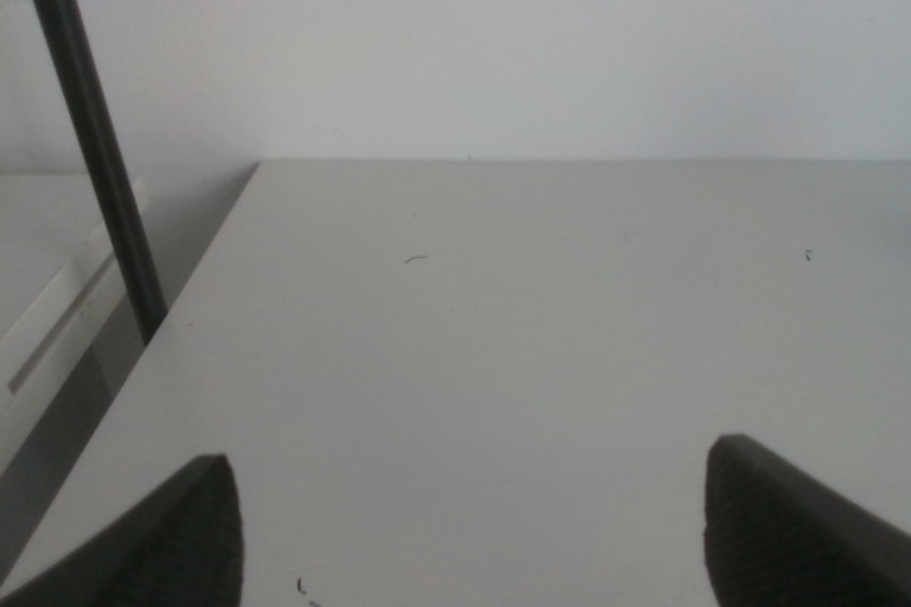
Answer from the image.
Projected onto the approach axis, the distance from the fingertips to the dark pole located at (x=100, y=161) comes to 31.5 centimetres.
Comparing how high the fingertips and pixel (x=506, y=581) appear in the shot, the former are higher.
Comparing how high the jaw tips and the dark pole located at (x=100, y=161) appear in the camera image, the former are lower.
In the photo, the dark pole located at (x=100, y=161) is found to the left of the gripper.
